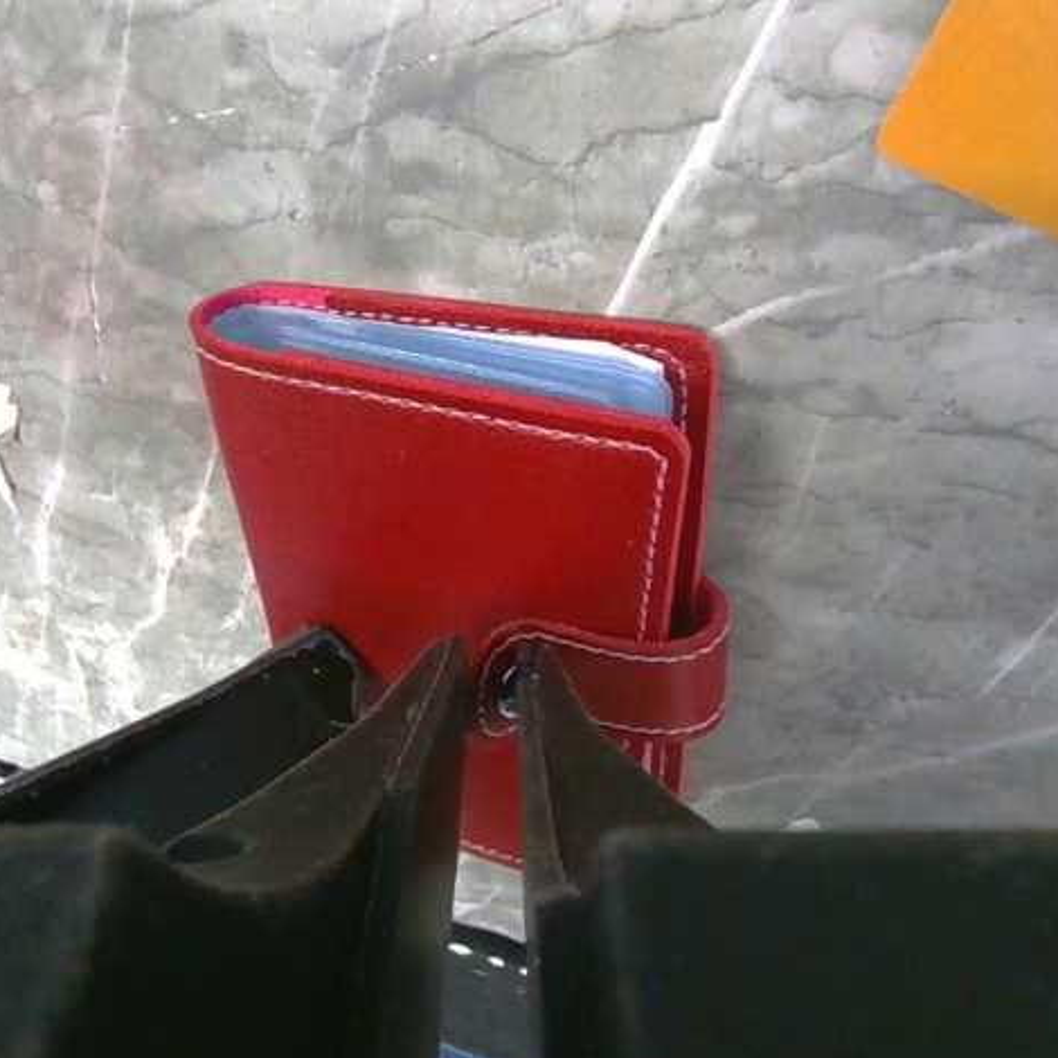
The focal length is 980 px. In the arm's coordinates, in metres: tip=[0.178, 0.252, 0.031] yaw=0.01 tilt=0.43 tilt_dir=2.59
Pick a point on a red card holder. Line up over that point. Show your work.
Red card holder: pixel (478, 512)
Where the gripper would land: (541, 570)
Offset right in the picture ≈ -0.002 m
Offset up in the picture ≈ 0.025 m
Picture right, in the arm's axes = (cos(yaw), sin(yaw)) = (cos(0.01), sin(0.01)) = (1.000, 0.010)
Picture up, in the arm's axes = (-sin(yaw), cos(yaw)) = (-0.010, 1.000)
Move = offset right × picture right + offset up × picture up = -0.002 × (1.000, 0.010) + 0.025 × (-0.010, 1.000) = (-0.002, 0.025) m
Target = tip + move = (0.178, 0.252) + (-0.002, 0.025) = (0.176, 0.277) m
Distance to move = √((-0.002)² + 0.025²) = 0.025 m
Lined up already (within 0.02 m)? 0.025 ≥ 0.02, so no
